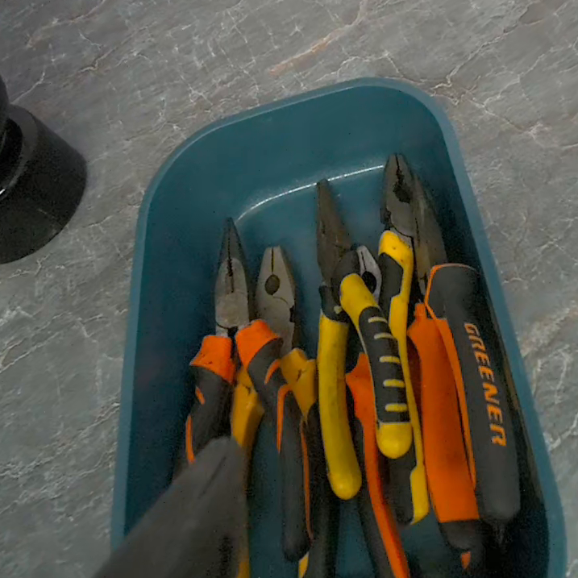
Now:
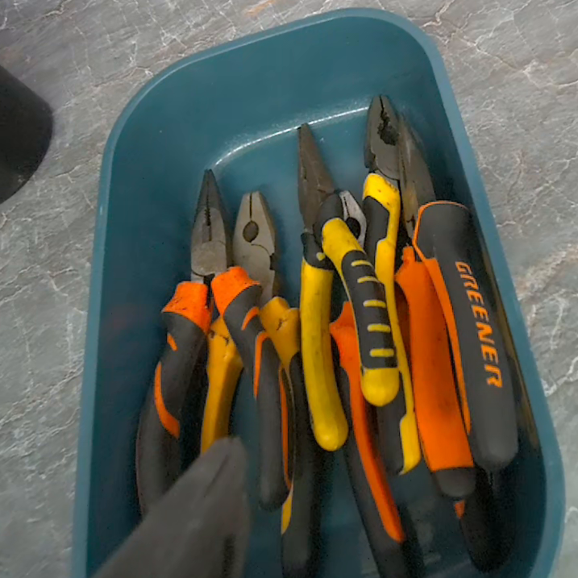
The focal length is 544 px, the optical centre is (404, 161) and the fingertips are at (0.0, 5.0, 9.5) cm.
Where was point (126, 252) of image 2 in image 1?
[156, 304]
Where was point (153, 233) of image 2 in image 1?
[181, 284]
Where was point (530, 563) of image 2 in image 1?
out of view
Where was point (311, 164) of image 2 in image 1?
[329, 220]
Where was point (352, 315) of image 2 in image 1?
[368, 369]
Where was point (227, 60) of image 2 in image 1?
[252, 121]
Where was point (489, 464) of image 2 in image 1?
[494, 519]
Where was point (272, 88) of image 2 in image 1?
[293, 146]
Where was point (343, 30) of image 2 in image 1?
[359, 97]
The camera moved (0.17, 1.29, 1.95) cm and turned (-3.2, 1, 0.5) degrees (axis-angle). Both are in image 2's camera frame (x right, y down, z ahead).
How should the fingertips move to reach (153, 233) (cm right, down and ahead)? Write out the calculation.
Same point in image 1: (181, 284)
Lens distortion: small, but non-square pixels can throw off triangulation
Estimated depth ≈ 26.6 cm
Right of the camera ≈ -12.3 cm
Down from the camera ≈ 3.3 cm
From the fingertips = (right, down, depth) - fingertips = (-12.3, 3.3, 26.6) - (0.0, 5.0, 9.5) = (-12.3, -1.7, 17.1) cm
Between the fingers? no
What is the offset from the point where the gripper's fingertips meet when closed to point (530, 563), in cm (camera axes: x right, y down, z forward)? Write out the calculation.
Same point in image 1: out of view, so can't triangulate
Estimated depth ≈ 16.2 cm
Right of the camera ≈ 3.7 cm
Down from the camera ≈ 11.2 cm
From the fingertips = (right, down, depth) - fingertips = (3.7, 11.2, 16.2) - (0.0, 5.0, 9.5) = (3.7, 6.2, 6.7) cm
Between the fingers? no
